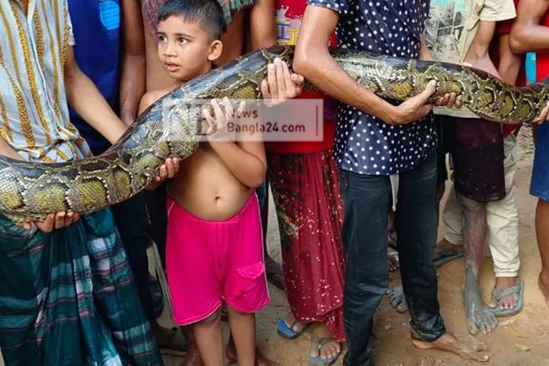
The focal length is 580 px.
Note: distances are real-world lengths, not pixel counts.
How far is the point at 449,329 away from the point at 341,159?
1.72 metres

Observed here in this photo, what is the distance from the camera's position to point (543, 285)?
4565 mm

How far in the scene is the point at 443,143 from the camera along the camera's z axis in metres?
4.35

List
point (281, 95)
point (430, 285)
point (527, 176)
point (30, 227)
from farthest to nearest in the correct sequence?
point (527, 176), point (430, 285), point (281, 95), point (30, 227)

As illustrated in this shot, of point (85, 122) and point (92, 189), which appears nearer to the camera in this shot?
point (92, 189)

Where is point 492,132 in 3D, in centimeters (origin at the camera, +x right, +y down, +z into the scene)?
(153, -36, 415)

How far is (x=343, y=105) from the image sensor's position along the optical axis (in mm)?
3298

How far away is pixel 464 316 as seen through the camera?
4388mm

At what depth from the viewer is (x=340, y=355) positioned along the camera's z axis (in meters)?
4.01

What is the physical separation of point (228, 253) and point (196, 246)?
7.6 inches

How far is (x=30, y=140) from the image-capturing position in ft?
8.54

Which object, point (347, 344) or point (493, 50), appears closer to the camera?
point (347, 344)

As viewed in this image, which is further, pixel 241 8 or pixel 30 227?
pixel 241 8

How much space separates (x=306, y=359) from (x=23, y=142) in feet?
7.88

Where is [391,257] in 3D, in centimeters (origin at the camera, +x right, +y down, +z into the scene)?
(99, 62, 503)

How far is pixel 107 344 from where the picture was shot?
2991mm

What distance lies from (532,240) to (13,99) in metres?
4.50

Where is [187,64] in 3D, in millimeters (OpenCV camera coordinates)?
(-474, -644, 3070)

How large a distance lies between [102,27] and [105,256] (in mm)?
1369

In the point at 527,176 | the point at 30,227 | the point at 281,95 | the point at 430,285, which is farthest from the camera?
the point at 527,176

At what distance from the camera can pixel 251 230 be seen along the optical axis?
333 cm

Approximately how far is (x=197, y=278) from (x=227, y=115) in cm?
97

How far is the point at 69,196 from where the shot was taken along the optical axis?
2585 mm
